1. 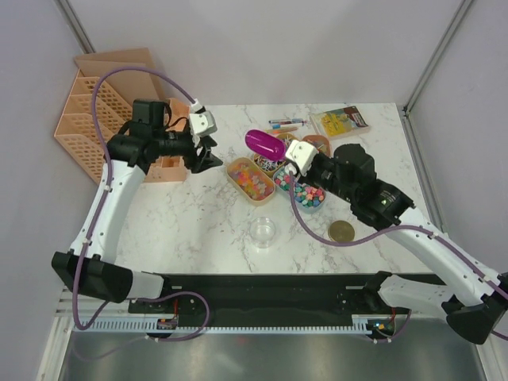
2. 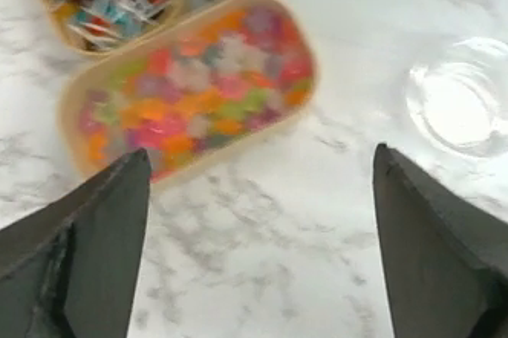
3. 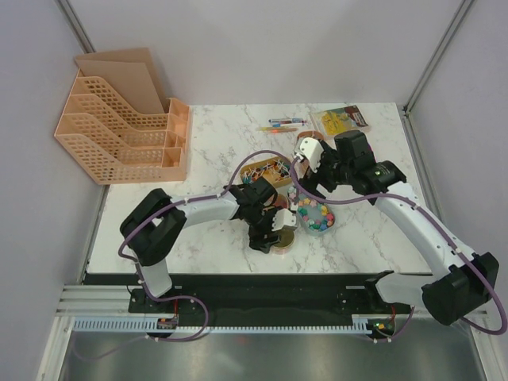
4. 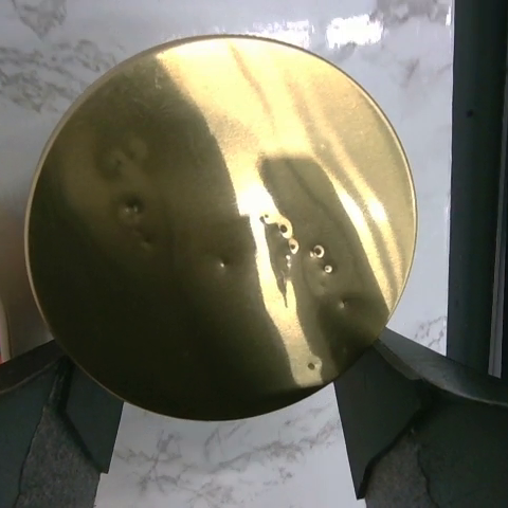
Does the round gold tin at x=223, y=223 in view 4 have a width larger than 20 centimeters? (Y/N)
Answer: N.
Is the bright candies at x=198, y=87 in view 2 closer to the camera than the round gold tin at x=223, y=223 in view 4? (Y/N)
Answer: N.
